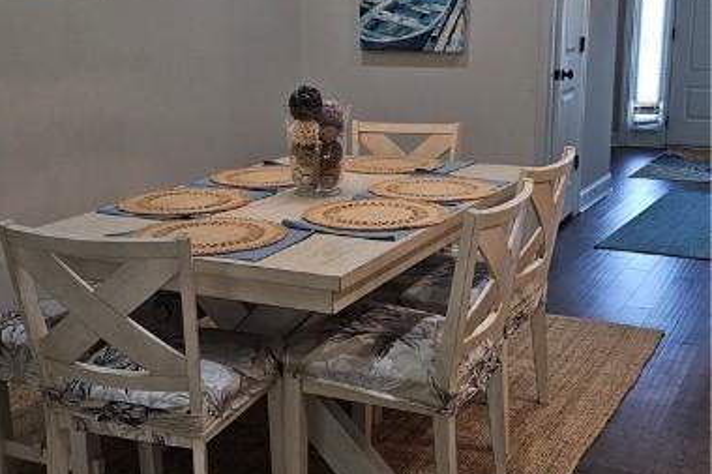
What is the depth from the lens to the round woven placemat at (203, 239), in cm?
233.2
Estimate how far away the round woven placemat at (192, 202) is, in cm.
272.1
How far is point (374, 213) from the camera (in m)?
2.496
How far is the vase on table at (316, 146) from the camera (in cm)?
276.4
